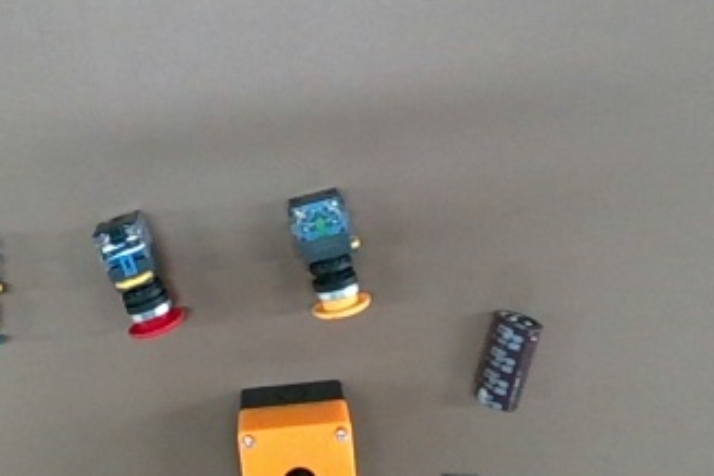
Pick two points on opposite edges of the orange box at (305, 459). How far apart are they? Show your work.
Actual size ≈ 7.2 cm
Edge pixels: (240, 466), (353, 455)
Size in the image = √((353 − 240)² + (466 − 455)²) = 114 px
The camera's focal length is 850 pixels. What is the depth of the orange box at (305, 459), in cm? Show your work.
Depth = focal length × actual size / size in the image = 850 × 7.2 / 114 = 53.7 cm
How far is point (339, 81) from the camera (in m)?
0.54
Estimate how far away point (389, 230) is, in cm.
56.2
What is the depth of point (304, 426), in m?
0.53
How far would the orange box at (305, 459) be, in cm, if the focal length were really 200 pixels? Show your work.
Depth = focal length × actual size / size in the image = 200 × 7.2 / 114 = 12.6 cm
